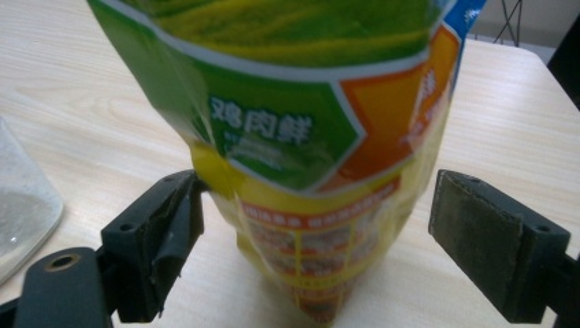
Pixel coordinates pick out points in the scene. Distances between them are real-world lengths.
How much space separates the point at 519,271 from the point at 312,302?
0.06m

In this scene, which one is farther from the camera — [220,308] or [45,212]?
[45,212]

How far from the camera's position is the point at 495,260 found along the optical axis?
7.2cm

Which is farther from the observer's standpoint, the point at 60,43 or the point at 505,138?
the point at 60,43

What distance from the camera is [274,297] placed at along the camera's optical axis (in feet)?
0.49

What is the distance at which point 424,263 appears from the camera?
16.7cm

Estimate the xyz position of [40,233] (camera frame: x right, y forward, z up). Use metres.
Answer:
(-0.140, 0.166, -0.039)

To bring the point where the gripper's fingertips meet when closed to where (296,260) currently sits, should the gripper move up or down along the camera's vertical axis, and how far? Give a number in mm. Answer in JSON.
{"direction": "down", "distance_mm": 23}

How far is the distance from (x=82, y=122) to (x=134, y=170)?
0.08 meters

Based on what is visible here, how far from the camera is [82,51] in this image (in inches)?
13.42

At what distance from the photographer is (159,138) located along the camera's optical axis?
235mm

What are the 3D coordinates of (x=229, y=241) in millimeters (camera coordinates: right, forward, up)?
(-35, 171, -44)

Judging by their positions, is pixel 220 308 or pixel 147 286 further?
pixel 220 308

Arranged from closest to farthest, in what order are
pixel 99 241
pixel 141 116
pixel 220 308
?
pixel 220 308
pixel 99 241
pixel 141 116

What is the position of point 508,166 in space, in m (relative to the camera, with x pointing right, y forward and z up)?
(0.170, 0.230, -0.002)

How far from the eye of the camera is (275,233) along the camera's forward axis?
74mm

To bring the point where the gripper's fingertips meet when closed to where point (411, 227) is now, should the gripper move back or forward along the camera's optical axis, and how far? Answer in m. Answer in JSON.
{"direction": "forward", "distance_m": 0.071}

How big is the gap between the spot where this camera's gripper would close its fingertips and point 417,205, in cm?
11.5

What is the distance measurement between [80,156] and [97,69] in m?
0.14

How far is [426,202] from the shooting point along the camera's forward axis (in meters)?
0.20

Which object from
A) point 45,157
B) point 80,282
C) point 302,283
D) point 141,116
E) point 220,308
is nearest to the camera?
point 80,282

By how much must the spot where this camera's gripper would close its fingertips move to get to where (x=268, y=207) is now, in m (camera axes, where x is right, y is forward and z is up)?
(-0.013, -0.050, -0.003)

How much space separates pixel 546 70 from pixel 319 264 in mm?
427

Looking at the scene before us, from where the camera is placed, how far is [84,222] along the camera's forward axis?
0.17 m

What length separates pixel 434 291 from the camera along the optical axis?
15.5 centimetres

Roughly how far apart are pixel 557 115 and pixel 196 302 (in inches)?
13.98

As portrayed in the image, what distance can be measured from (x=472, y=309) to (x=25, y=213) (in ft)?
0.82
